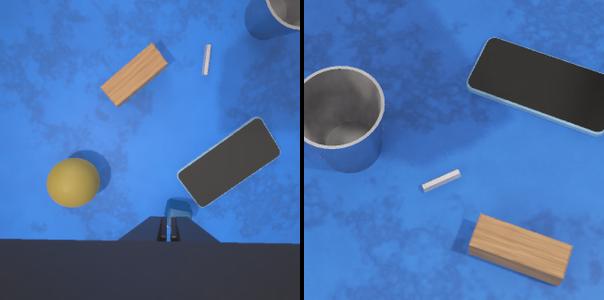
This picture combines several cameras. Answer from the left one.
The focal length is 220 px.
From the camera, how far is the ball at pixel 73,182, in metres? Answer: Depth: 0.271 m.
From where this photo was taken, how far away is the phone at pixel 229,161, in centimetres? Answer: I'd estimate 31.9 cm.
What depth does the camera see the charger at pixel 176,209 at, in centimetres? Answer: Around 30.1 cm.
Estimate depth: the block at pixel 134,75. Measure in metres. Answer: I'd say 0.279 m.
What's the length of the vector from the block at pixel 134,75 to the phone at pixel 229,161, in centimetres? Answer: 18.2 cm
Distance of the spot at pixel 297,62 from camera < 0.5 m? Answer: yes
